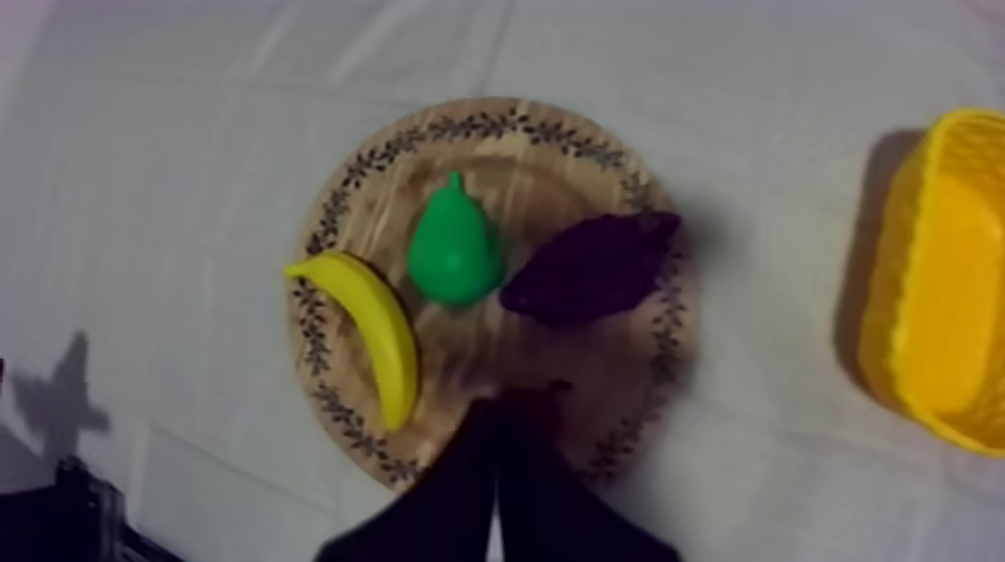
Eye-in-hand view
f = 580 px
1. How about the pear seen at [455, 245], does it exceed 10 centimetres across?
no
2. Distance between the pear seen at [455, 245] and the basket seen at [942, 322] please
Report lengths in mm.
377 millimetres
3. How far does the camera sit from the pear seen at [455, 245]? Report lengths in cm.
37.9 centimetres
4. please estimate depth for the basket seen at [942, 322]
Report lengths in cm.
36.6 centimetres
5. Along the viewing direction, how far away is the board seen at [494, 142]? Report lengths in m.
0.425 metres
